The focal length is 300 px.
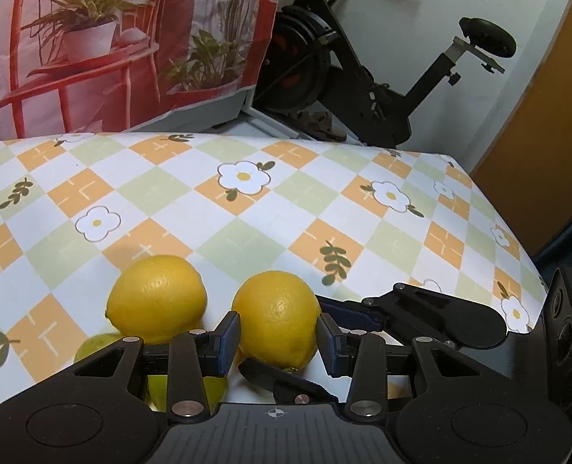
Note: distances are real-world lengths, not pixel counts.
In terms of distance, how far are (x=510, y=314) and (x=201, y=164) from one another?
1.313ft

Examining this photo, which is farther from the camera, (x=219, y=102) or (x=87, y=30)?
(x=219, y=102)

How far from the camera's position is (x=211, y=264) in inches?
9.30

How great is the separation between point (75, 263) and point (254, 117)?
3.867ft

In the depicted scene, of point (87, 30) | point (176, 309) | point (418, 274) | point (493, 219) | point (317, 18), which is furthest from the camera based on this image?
point (317, 18)

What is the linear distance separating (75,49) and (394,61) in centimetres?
119.0

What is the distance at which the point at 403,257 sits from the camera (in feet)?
0.967

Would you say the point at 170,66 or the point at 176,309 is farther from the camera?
the point at 170,66

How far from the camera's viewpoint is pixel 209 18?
29.09 inches

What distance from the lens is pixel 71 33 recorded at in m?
0.432

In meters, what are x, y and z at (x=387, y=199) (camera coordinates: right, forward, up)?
(0.124, 0.356, 0.041)

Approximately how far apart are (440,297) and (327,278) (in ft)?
0.332

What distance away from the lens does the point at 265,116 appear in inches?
49.18

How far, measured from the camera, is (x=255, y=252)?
0.254 metres

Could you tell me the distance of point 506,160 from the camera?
618mm

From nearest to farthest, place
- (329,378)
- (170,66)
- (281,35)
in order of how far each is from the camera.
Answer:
(329,378) < (170,66) < (281,35)

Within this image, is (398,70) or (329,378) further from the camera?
(398,70)

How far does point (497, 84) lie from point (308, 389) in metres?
1.356

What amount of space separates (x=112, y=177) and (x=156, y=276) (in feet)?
0.568

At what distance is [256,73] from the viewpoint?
3.636 feet

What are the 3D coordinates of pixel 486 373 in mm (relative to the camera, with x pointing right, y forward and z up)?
(56, 64, -38)

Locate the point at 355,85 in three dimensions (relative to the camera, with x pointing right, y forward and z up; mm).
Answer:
(265, 1035, 555)

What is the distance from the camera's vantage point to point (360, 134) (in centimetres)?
115.7
